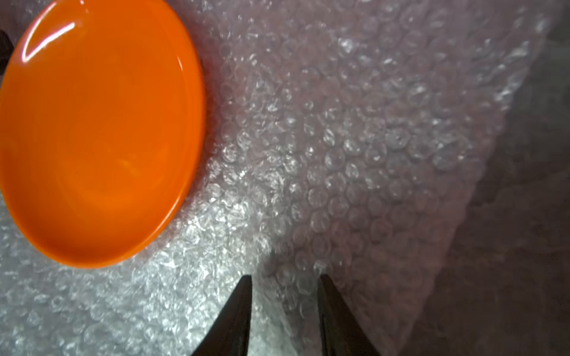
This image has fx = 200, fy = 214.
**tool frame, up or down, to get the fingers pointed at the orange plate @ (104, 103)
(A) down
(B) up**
B

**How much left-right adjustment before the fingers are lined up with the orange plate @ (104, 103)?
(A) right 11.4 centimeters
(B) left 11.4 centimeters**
B

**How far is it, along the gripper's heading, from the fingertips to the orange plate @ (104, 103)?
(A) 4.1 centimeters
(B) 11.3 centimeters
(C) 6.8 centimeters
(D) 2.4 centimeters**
C

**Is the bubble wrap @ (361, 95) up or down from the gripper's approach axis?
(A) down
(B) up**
B

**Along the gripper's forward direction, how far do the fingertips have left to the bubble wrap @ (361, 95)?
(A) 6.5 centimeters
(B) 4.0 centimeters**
B

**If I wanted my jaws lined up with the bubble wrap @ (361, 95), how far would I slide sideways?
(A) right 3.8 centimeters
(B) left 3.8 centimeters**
A

